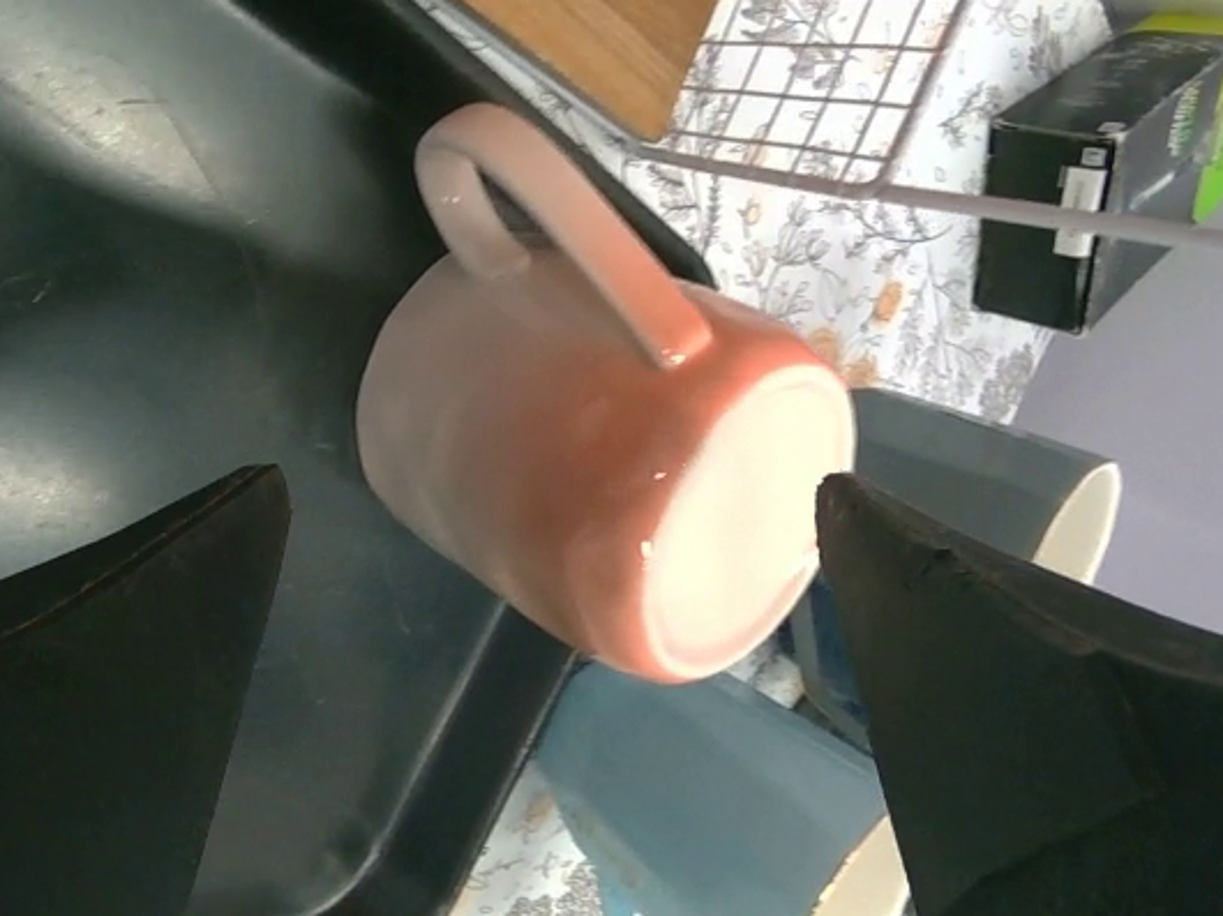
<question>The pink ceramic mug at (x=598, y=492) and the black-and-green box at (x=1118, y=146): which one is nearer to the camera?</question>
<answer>The pink ceramic mug is closer to the camera.</answer>
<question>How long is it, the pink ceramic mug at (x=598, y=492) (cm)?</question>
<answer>About 11.7 cm.</answer>
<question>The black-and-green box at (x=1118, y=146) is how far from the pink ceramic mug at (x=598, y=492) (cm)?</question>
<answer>That's roughly 32.1 cm.</answer>
